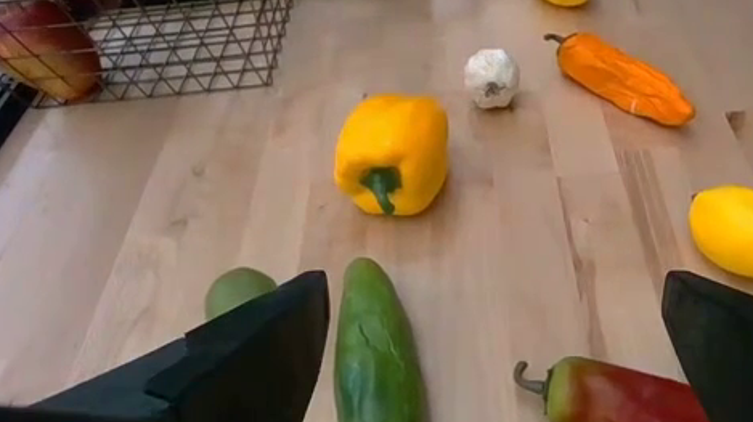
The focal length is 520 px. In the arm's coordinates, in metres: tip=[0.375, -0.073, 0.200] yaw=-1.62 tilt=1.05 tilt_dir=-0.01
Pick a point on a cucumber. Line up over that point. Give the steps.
Cucumber: at (379, 387)
Spot straight below the gripper: below the image
Error right in the image ≈ -0.058 m
Error up in the image ≈ 0.047 m
Image right, in the arm's axes = (cos(yaw), sin(yaw)) = (cos(-1.62), sin(-1.62)) = (-0.049, -0.999)
Image up, in the arm's axes = (-sin(yaw), cos(yaw)) = (0.999, -0.049)
Move = error right × image right + error up × image up = -0.058 × (-0.049, -0.999) + 0.047 × (0.999, -0.049) = (0.050, 0.056) m
Target = tip + move = (0.375, -0.073) + (0.050, 0.056) = (0.425, -0.017) m
Distance to move = √(0.050² + 0.056²) = 0.075 m
Lined up already (within 0.02 m)? 0.075 ≥ 0.02, so no
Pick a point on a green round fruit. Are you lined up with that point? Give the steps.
Green round fruit: at (244, 283)
Spot straight below the gripper: below the image
Error right in the image ≈ -0.145 m
Error up in the image ≈ 0.111 m
Image right, in the arm's axes = (cos(yaw), sin(yaw)) = (cos(-1.62), sin(-1.62)) = (-0.049, -0.999)
Image up, in the arm's axes = (-sin(yaw), cos(yaw)) = (0.999, -0.049)
Move = error right × image right + error up × image up = -0.145 × (-0.049, -0.999) + 0.111 × (0.999, -0.049) = (0.118, 0.139) m
Target = tip + move = (0.375, -0.073) + (0.118, 0.139) = (0.493, 0.066) m
Distance to move = √(0.118² + 0.139²) = 0.182 m
Lined up (within 0.02 m)? 0.182 ≥ 0.02, so no
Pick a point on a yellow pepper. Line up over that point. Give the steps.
Yellow pepper: at (394, 135)
Spot straight below the gripper: below the image
Error right in the image ≈ -0.056 m
Error up in the image ≈ 0.195 m
Image right, in the arm's axes = (cos(yaw), sin(yaw)) = (cos(-1.62), sin(-1.62)) = (-0.049, -0.999)
Image up, in the arm's axes = (-sin(yaw), cos(yaw)) = (0.999, -0.049)
Move = error right × image right + error up × image up = -0.056 × (-0.049, -0.999) + 0.195 × (0.999, -0.049) = (0.198, 0.046) m
Target = tip + move = (0.375, -0.073) + (0.198, 0.046) = (0.573, -0.027) m
Distance to move = √(0.198² + 0.046²) = 0.203 m
Lined up already (within 0.02 m)? 0.203 ≥ 0.02, so no
